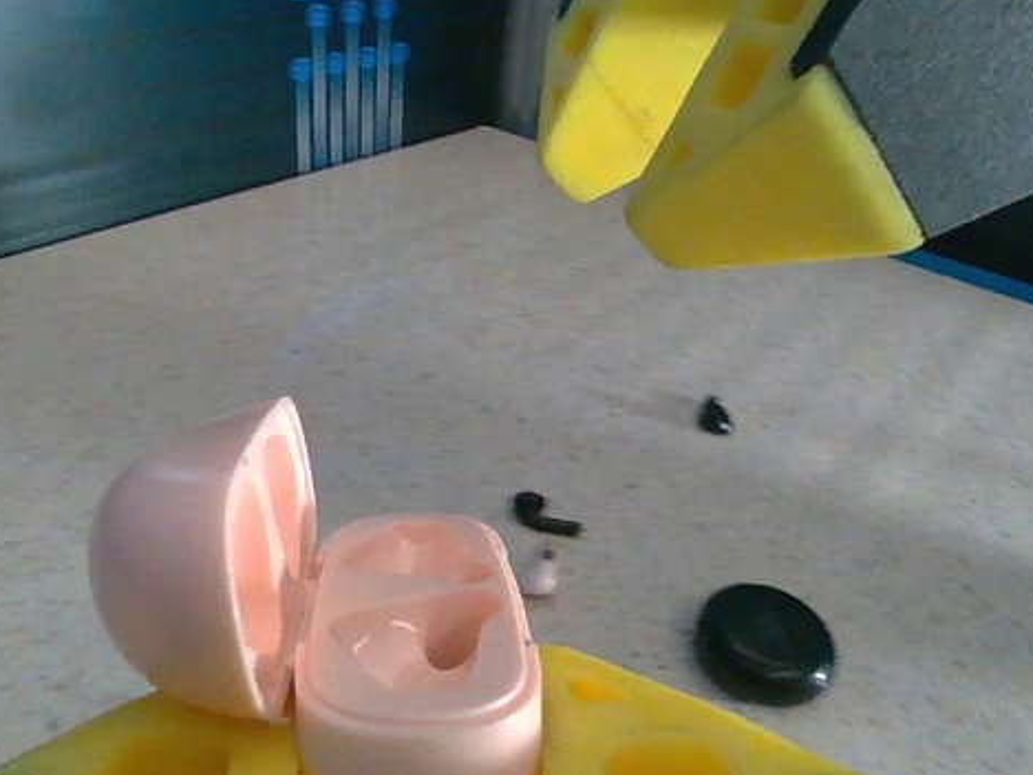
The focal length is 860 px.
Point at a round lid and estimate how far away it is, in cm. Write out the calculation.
Pixel: (767, 648)
Endpoints: (696, 643), (833, 643)
Size in pixels = 833 - 696 = 137 px
Physical size ≈ 4.8 cm
Distance from the camera = focal length · physical size / size in pixels = 860 · 4.8 / 137 = 30.1 cm
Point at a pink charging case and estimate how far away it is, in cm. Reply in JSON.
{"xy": [393, 630], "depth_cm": 7.9}
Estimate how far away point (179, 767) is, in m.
0.069
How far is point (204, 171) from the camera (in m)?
0.658
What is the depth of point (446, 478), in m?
0.401
